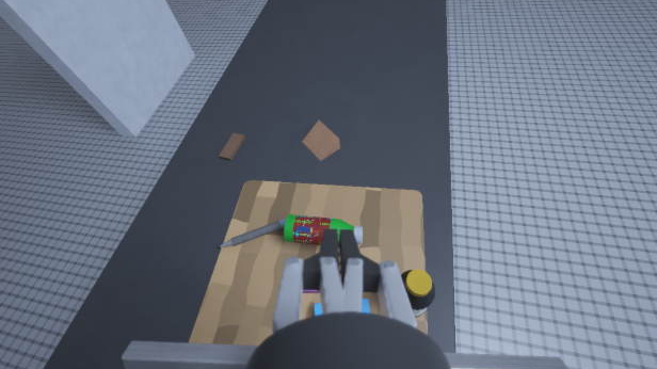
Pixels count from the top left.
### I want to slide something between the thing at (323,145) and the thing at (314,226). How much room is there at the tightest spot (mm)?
147 mm

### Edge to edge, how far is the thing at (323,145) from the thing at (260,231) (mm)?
151 mm

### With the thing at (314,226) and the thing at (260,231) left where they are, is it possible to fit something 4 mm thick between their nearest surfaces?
yep

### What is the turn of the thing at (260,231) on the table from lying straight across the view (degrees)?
20°

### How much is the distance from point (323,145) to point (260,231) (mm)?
224 mm

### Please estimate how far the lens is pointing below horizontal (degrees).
57°

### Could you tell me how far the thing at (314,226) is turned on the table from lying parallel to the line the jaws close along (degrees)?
8°

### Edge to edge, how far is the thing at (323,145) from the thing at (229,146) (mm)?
139 mm

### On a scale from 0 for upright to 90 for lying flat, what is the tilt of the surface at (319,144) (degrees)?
58°

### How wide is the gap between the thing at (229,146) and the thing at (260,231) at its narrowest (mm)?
191 mm

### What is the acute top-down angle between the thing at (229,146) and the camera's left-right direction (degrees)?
72°

